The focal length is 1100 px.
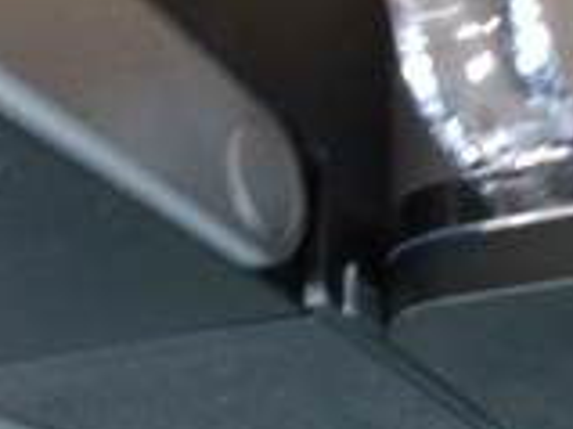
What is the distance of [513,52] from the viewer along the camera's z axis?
0.204 metres

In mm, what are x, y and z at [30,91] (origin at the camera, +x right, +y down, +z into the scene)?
(-35, -17, 159)

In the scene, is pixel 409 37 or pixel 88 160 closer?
pixel 88 160

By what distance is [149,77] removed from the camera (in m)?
0.185

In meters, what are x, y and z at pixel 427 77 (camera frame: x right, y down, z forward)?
(0.027, -0.026, 0.210)

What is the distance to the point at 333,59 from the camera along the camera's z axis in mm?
247

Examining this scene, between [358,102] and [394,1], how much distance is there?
0.044m

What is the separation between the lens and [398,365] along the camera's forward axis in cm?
25.7

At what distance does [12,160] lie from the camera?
0.172m

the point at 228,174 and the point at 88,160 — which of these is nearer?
the point at 88,160

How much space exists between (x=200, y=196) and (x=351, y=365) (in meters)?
0.083

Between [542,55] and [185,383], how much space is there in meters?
0.123

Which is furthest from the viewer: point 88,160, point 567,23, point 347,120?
point 347,120

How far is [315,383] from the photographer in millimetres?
270

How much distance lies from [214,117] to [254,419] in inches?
4.88

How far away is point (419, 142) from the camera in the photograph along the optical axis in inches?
9.46

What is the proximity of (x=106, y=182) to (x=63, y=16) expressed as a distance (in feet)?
0.087

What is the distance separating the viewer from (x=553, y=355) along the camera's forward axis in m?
0.245

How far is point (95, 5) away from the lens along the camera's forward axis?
17.6 cm

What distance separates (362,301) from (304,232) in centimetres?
2.0

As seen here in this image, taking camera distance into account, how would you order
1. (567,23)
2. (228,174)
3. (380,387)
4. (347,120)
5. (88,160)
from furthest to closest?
(380,387)
(347,120)
(567,23)
(228,174)
(88,160)

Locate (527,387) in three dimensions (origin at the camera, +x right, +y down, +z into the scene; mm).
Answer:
(60, 43, 267)

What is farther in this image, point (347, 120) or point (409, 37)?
point (347, 120)
